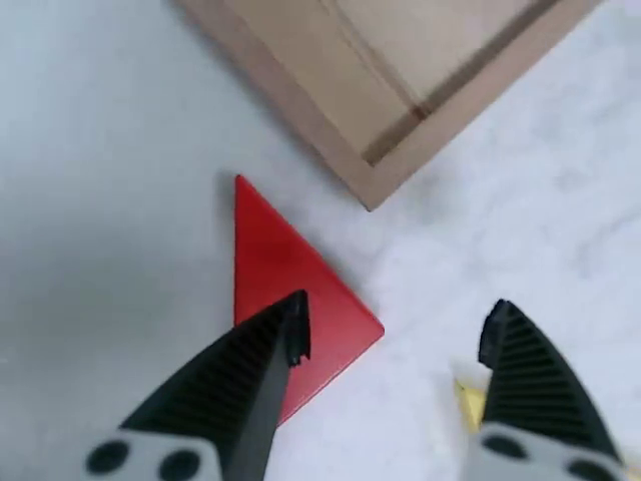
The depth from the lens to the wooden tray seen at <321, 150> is 14.2 centimetres.
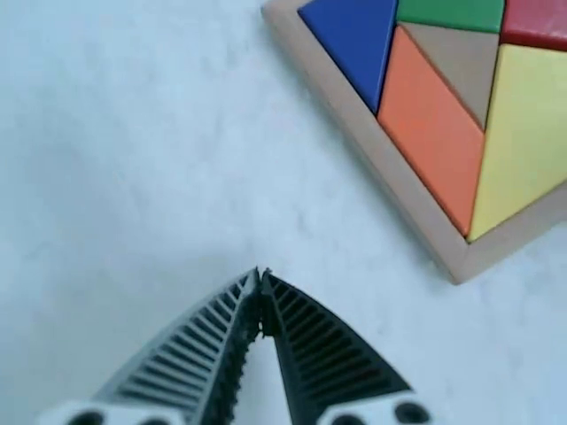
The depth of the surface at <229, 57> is 14.9 centimetres.
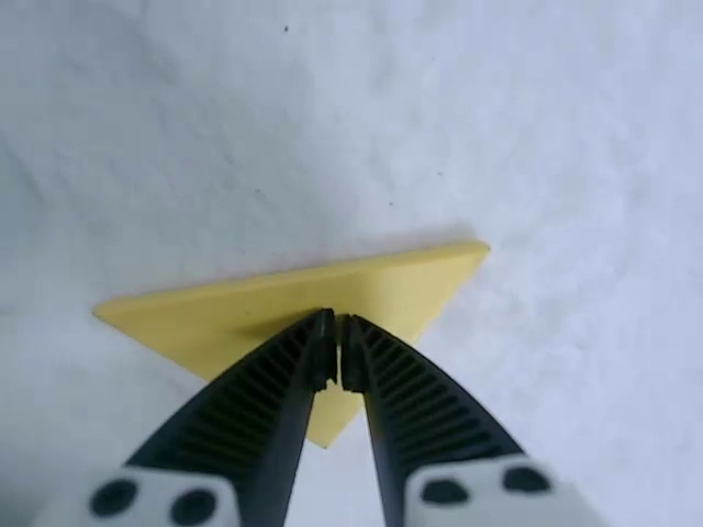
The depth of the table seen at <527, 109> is 12.1 centimetres.
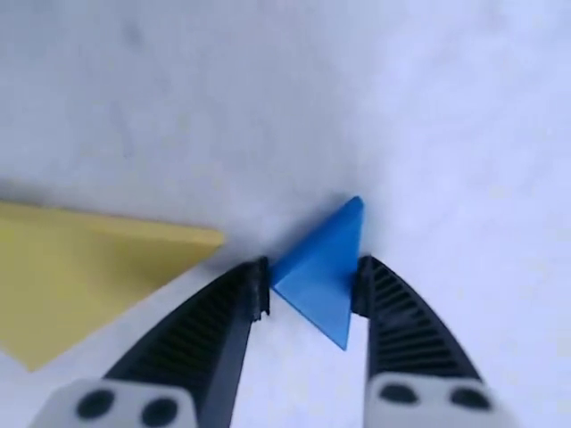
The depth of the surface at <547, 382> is 14.7 centimetres.
